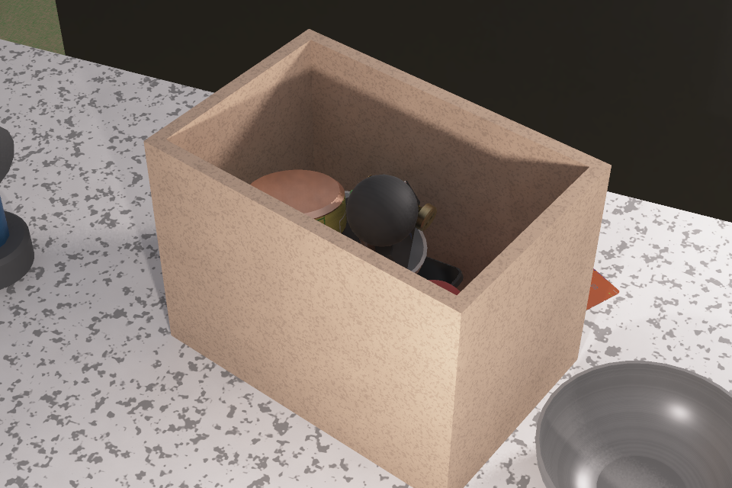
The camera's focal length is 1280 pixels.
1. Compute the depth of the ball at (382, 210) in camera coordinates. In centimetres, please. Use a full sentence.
The ball at (382, 210) lies at roughly 98.2 cm from the camera.
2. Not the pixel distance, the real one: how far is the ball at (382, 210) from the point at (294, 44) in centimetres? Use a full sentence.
The direct distance between the ball at (382, 210) and the point at (294, 44) works out to 19.7 cm.
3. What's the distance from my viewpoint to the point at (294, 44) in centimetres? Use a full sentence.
The estimated depth of the point at (294, 44) from the camera is 109.3 cm.
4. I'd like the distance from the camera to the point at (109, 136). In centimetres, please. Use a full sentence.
Relative to the camera, the point at (109, 136) sits at a depth of 135.4 cm.
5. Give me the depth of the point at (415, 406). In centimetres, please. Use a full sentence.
By my estimate, the point at (415, 406) is 95.7 cm from the camera.
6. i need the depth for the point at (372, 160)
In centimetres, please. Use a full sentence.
The camera sees the point at (372, 160) at a depth of 113.5 cm.
